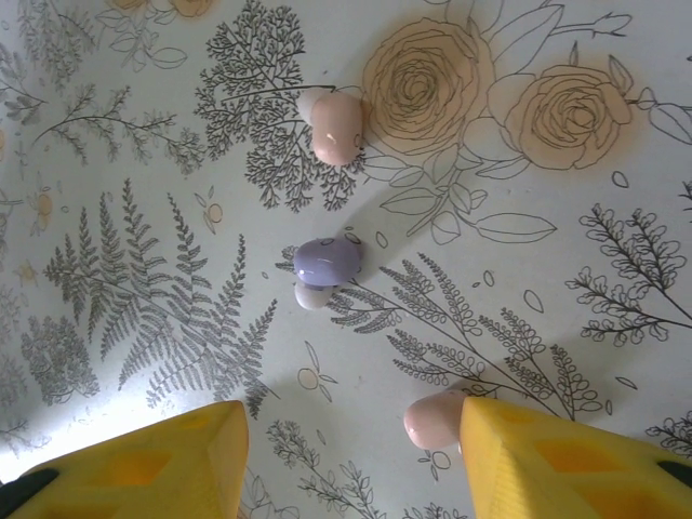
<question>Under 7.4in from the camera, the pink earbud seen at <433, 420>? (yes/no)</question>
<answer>Yes</answer>
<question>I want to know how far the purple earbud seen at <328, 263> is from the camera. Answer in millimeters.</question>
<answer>129mm</answer>
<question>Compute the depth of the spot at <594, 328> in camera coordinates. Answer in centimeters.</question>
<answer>10.8cm</answer>
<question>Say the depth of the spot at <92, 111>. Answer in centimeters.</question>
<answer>19.9cm</answer>
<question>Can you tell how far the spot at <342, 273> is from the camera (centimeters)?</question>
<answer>13.0cm</answer>
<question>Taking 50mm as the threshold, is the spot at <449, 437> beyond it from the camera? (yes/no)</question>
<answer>Yes</answer>
